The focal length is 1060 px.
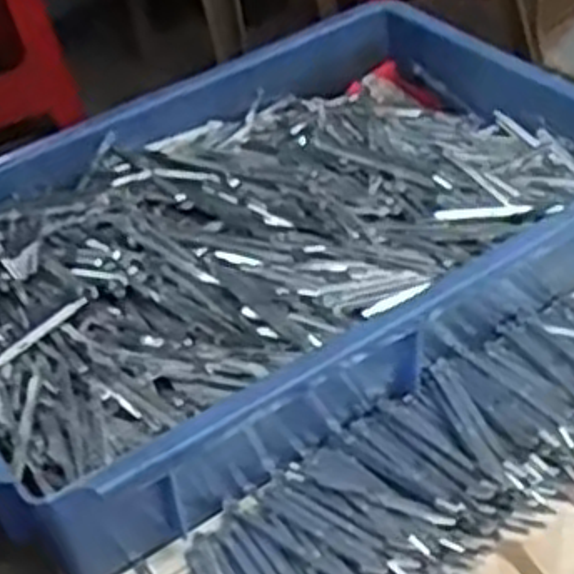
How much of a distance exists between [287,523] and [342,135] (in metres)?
0.283

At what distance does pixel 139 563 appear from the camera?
0.524 metres

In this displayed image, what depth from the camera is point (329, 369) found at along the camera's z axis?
509 millimetres

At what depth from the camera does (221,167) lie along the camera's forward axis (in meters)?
0.684

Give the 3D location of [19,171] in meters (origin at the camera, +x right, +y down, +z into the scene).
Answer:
(-0.171, -0.074, 0.699)

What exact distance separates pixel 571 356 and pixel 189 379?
0.212 meters

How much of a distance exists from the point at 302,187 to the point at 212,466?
202 mm

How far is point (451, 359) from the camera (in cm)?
58.0

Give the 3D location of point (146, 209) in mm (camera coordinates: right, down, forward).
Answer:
(-88, -48, 674)

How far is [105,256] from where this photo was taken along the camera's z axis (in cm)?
63.8

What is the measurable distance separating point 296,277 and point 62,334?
136 millimetres

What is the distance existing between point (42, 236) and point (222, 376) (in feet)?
0.528

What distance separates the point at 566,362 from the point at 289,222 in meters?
0.185

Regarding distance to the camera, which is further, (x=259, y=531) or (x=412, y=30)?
(x=412, y=30)

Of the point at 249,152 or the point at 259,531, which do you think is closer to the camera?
the point at 259,531

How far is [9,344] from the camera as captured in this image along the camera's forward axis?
0.611m

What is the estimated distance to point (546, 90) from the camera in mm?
681

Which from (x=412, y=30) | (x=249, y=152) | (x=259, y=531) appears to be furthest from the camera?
(x=412, y=30)

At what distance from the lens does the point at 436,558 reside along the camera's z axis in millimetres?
492

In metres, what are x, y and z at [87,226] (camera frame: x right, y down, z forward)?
(-0.123, -0.037, 0.673)

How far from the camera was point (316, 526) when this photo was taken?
20.23 inches

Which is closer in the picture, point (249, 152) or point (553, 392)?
point (553, 392)

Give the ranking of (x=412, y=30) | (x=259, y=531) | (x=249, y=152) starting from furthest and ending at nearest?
(x=412, y=30) > (x=249, y=152) > (x=259, y=531)
